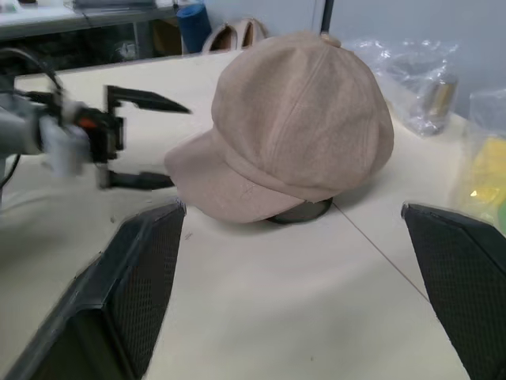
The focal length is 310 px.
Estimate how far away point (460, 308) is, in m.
0.074
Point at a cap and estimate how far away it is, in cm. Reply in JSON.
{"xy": [301, 132], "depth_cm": 29.0}
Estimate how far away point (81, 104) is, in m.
0.296
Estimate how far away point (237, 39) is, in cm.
115.5
